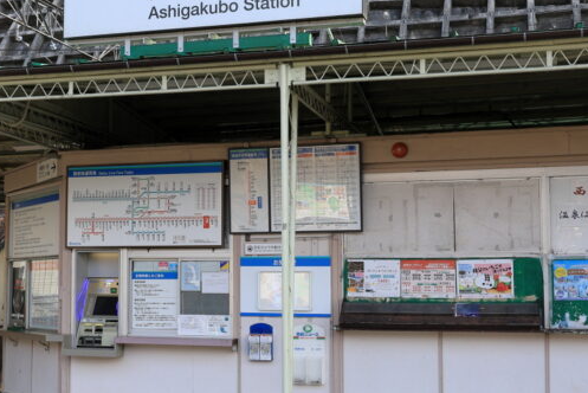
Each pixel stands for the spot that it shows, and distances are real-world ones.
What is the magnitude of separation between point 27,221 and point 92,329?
196cm

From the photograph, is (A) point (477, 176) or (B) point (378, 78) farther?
(A) point (477, 176)

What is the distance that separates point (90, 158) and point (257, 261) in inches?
90.9

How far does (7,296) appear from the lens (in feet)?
37.9

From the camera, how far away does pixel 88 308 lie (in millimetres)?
10426

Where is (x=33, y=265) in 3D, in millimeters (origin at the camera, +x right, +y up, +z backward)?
(-3258, -866, -11143)

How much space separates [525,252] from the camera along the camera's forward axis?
9.50 m

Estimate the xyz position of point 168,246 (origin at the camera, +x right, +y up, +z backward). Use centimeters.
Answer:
(-141, -57, -1014)

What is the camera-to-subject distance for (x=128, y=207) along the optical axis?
10253mm

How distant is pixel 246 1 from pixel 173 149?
193cm

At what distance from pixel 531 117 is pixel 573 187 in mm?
2765

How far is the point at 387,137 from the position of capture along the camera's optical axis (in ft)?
32.3

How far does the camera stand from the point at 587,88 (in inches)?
404

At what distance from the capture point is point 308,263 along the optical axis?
32.5 ft

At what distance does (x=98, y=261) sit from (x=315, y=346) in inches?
109

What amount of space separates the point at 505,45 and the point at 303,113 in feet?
12.0

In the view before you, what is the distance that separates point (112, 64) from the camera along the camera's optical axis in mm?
8341

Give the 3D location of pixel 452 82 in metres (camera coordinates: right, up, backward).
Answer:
(1.65, 1.20, -9.85)

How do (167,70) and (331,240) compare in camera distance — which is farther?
(331,240)

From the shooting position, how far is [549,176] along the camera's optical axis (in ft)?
31.2
